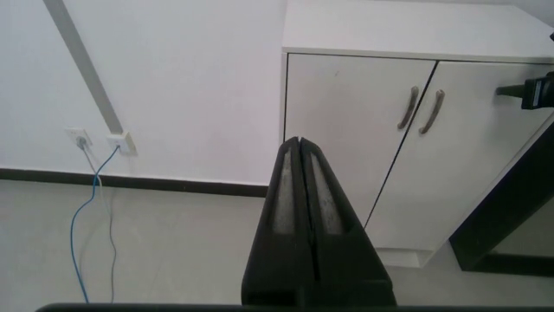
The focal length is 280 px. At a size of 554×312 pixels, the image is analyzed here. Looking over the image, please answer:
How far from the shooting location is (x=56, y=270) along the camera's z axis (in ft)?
3.53

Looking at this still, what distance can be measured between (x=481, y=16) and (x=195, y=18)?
699 mm

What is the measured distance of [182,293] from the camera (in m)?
1.03

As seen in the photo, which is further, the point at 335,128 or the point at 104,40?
the point at 104,40

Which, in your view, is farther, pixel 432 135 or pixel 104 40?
pixel 104 40

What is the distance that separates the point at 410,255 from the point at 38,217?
1563 millimetres

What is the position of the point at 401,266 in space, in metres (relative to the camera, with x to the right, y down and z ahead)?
(0.493, 0.422, 1.122)

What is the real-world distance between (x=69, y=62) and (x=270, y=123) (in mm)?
661

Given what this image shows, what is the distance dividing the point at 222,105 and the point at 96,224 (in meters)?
0.77

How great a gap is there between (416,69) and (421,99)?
71mm

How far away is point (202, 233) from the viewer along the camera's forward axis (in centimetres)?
118.2

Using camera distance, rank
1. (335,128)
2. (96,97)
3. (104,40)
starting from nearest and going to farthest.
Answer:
1. (335,128)
2. (104,40)
3. (96,97)

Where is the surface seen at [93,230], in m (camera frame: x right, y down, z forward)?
(-0.761, 0.297, 1.183)

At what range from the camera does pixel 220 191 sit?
1.29 metres

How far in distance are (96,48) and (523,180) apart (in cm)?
128.7

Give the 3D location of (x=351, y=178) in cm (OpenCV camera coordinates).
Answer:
(19.7, 4.8, 74.6)

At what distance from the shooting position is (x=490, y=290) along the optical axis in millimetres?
1075

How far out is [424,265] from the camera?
1.10 metres

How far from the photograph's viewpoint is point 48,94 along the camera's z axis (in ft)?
3.21

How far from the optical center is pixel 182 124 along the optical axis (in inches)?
40.99

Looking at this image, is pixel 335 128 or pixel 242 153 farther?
pixel 242 153

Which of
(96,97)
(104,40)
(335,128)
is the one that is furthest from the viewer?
(96,97)

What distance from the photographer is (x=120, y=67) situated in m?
0.89
